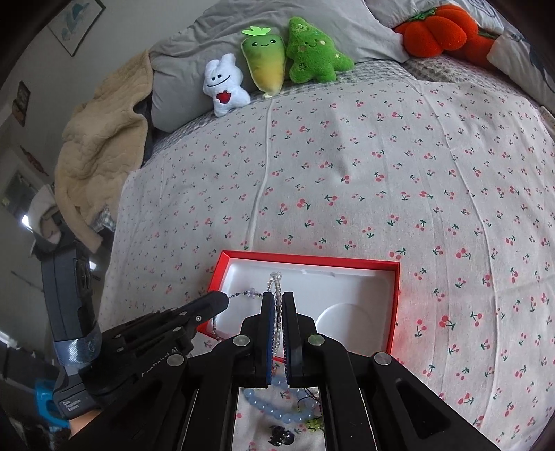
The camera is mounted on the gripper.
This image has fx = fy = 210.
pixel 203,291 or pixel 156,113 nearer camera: Pixel 203,291
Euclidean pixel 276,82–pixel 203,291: 50.7 centimetres
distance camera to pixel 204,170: 39.1 centimetres
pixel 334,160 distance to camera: 27.6 centimetres
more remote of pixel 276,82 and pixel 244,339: Pixel 276,82
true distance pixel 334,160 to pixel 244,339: 26.9 centimetres
